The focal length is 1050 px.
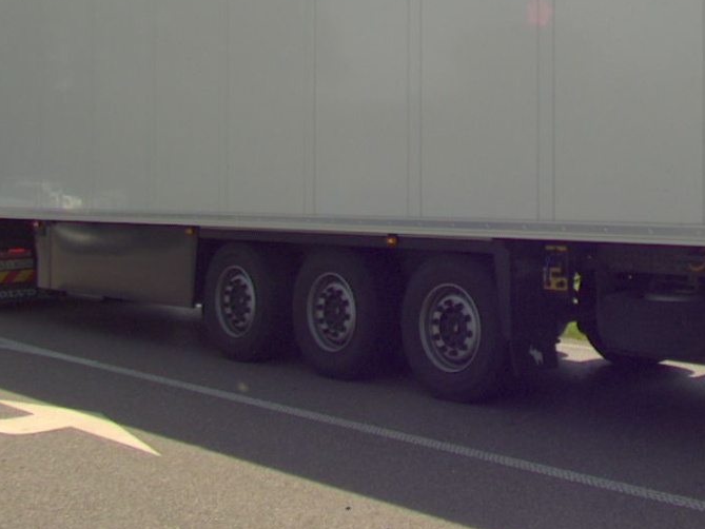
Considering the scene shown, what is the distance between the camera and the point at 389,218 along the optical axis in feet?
24.5

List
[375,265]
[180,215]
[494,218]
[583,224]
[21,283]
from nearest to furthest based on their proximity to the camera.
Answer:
[583,224], [494,218], [375,265], [180,215], [21,283]

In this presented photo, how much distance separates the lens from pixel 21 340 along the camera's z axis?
10713mm

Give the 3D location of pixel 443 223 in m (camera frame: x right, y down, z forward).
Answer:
(0.63, -0.28, 7.19)

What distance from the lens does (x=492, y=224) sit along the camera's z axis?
6783mm

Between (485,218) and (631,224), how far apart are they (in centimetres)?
114

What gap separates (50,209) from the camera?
1156 cm

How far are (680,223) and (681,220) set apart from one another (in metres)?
0.02

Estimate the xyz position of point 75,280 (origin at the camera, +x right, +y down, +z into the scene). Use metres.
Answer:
(-3.21, 0.15, 13.13)

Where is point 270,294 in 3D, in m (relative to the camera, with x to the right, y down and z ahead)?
(-0.62, 0.22, 8.69)

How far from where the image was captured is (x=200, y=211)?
938 centimetres

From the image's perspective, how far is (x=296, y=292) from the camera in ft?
27.8

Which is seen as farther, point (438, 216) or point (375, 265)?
point (375, 265)

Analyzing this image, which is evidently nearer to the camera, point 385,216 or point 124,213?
point 385,216

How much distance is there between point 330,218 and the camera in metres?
7.97

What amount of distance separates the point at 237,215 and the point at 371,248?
4.22 feet

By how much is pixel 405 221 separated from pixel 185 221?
9.52 ft

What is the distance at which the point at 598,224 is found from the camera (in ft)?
19.8

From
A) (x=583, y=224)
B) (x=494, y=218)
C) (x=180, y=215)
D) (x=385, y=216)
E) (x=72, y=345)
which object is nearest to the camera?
(x=583, y=224)

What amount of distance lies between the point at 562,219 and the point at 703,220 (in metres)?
0.99

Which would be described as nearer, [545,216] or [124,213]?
[545,216]

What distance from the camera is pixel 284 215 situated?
8.45 metres

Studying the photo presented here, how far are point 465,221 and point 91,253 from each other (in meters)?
5.29
